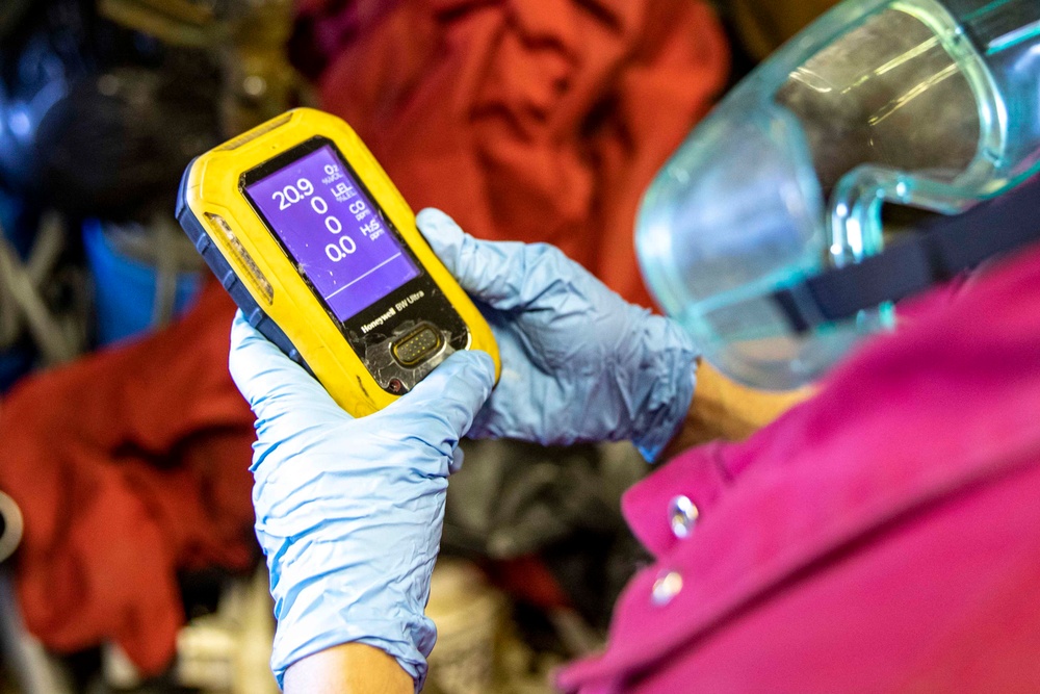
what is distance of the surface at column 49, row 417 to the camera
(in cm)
66.2 centimeters
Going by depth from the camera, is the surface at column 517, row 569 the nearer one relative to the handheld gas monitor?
nope
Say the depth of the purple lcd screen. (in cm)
43.7 centimeters
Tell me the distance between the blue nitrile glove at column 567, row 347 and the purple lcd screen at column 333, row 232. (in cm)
12.7 centimeters
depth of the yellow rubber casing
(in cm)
41.3 centimeters
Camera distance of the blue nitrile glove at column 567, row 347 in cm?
48.7 centimeters
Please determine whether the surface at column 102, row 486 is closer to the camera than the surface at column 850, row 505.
nope
